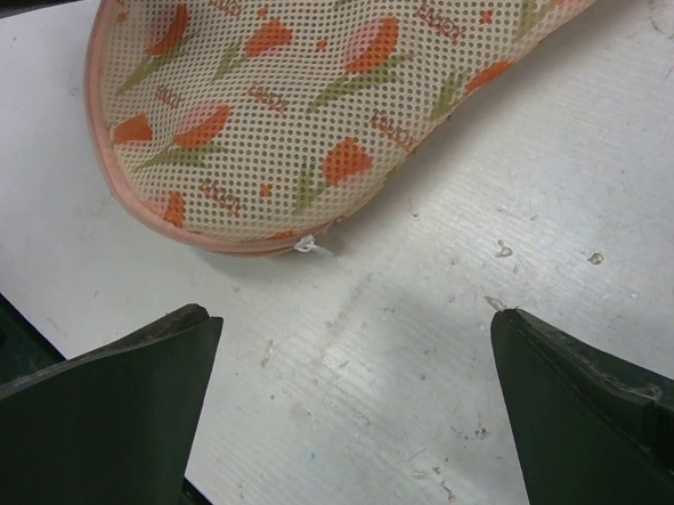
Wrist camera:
Question: I need to know which of the point at 300,376 and the point at 398,139 is farther from the camera.
Answer: The point at 300,376

Question: I need to know which of the point at 462,503 and the point at 137,125 is farther from the camera.
Answer: The point at 137,125

Question: I need to know which of the point at 78,100 and the point at 98,373 is farther from the camera.
Answer: The point at 78,100

Question: the camera and the point at 168,228 more than 100 mm apart? Answer yes or no.
Answer: Yes

